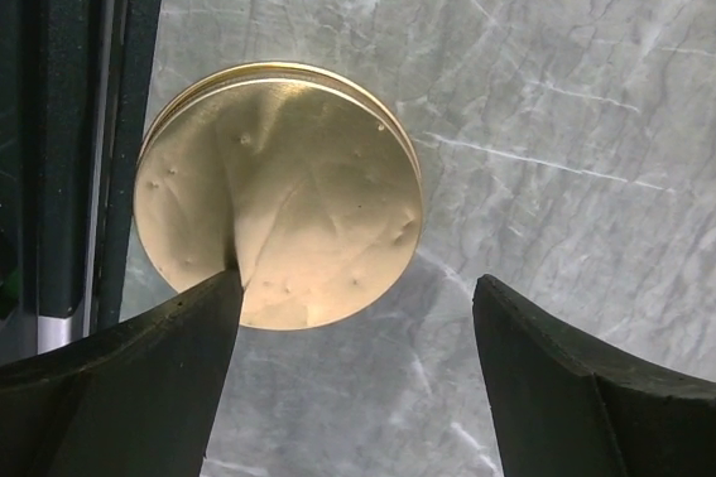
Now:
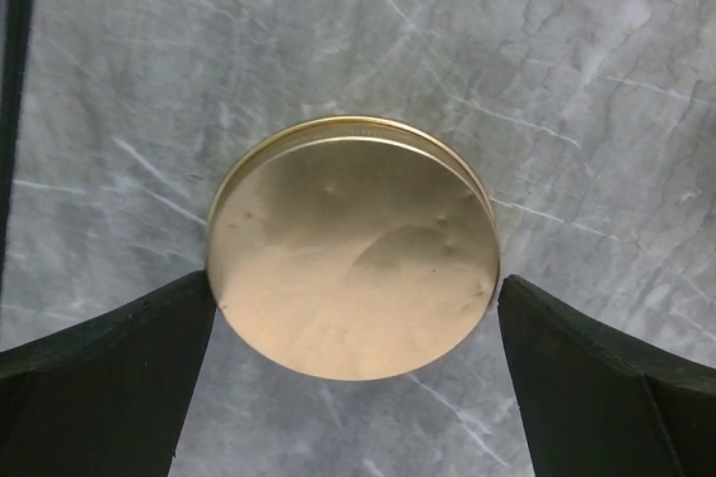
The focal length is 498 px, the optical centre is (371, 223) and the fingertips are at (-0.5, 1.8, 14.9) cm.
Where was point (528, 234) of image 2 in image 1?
[596, 195]
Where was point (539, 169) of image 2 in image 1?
[605, 137]
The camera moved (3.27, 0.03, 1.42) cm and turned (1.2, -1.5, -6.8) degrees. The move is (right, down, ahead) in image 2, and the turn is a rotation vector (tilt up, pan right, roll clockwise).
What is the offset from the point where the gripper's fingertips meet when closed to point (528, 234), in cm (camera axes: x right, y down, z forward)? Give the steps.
Match in image 1: (596, 195)
Lens distortion: small
Without the rotation = (596, 195) rotated by (-1.2, 1.5, 6.8) degrees = (613, 233)
Disparity in x = 613 - 528 = 85 px
Pixels from centre = 613 - 371 = 242 px
Depth = (focal length × move right - pixels from centre × move ahead) / disparity = (498 × 3.27 - 242 × 1.42) / 85 = (1628.46 - 343.64) / 85 = 1284.82 / 85 = 15.1 cm
Right of the camera = (x - centre x) × depth / focal length = (528 - 371) × 15.1 / 498 = 4.8 cm
Down from the camera = (y - centre y) × depth / focal length = (234 - 223) × 15.1 / 498 = 0.3 cm
Offset = (right, down, depth) - fingertips = (4.8, 0.3, 15.1) - (-0.5, 1.8, 14.9) = (5.3, -1.5, 0.2) cm
If I closed now, would that point be between the fingertips? no
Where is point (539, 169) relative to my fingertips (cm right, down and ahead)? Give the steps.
Match in image 1: (605, 137)
Lens distortion: small
Without the rotation = (605, 137) rotated by (-1.2, 1.5, 6.8) degrees = (628, 176)
Disparity in x = 628 - 539 = 89 px
Pixels from centre = 628 - 371 = 257 px
Depth = (focal length × move right - pixels from centre × move ahead) / disparity = (498 × 3.27 - 257 × 1.42) / 89 = (1628.46 - 364.94) / 89 = 1263.52 / 89 = 14.2 cm
Right of the camera = (x - centre x) × depth / focal length = (539 - 371) × 14.2 / 498 = 4.8 cm
Down from the camera = (y - centre y) × depth / focal length = (169 - 223) × 14.2 / 498 = -1.5 cm
Offset = (right, down, depth) - fingertips = (4.8, -1.5, 14.2) - (-0.5, 1.8, 14.9) = (5.3, -3.3, -0.7) cm
If I closed now, would that point be between the fingertips? no
